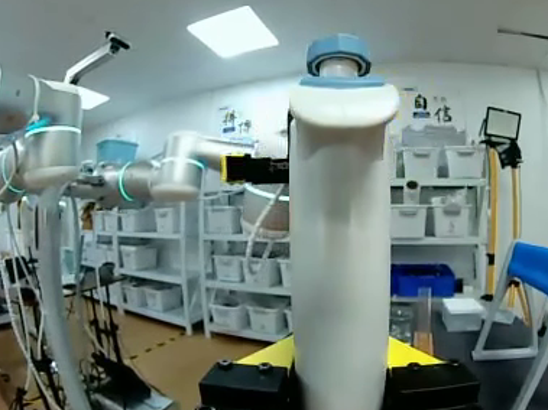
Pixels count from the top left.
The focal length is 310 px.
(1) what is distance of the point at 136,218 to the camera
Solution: Roughly 10.4 feet.
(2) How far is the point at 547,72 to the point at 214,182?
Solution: About 11.3 feet.
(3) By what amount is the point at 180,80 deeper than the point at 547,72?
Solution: The gap is 4.3 feet.
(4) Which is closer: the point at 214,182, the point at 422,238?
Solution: The point at 422,238 is closer to the camera.
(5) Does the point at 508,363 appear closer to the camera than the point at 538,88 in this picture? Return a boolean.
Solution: True
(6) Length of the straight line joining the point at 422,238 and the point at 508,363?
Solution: Around 5.1 feet, point to point.
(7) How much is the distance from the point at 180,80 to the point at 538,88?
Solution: About 12.5 feet, straight-line.
